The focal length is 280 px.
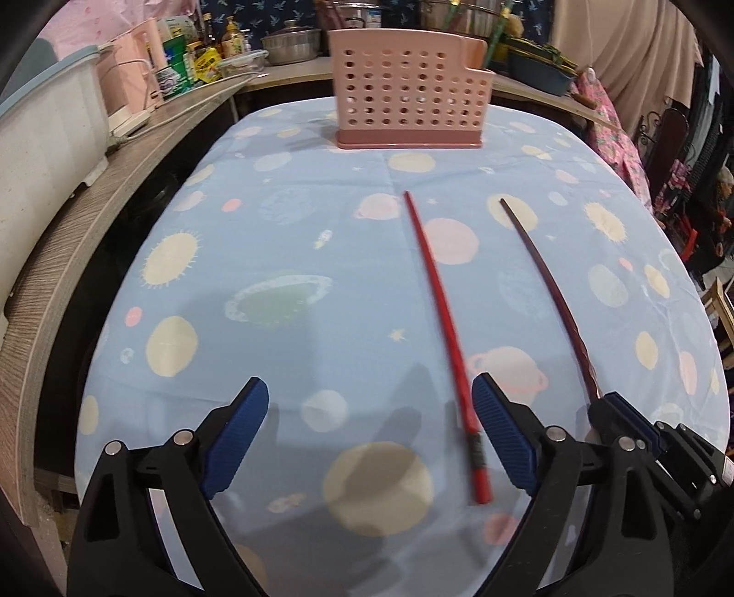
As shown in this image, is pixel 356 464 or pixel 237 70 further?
pixel 237 70

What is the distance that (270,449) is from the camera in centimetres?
12.7

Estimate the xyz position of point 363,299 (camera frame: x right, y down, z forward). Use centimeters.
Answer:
(-0.3, 0.1, 17.9)

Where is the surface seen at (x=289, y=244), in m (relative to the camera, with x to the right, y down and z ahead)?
(-0.060, -0.040, 0.208)

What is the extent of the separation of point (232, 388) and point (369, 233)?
14.6cm

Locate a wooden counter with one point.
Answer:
(92,194)

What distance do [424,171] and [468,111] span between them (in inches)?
4.29

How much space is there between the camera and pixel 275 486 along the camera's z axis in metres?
0.116

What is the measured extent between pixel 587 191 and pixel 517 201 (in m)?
0.141

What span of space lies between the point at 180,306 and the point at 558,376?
0.876ft

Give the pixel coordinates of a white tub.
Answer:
(41,137)

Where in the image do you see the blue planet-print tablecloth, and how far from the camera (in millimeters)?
(285,239), 211 millimeters

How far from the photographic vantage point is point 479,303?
0.175m

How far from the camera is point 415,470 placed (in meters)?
0.121

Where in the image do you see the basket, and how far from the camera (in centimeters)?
(408, 89), 23.8 centimeters

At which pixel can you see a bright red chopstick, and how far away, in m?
[442,316], 0.168 m

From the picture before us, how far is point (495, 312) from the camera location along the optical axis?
171mm

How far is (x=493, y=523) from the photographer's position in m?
0.100

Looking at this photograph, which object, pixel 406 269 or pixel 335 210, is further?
pixel 335 210

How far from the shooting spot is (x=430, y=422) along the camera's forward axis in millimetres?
135

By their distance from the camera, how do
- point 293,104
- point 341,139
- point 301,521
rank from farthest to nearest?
point 293,104
point 341,139
point 301,521

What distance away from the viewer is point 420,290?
18.1cm
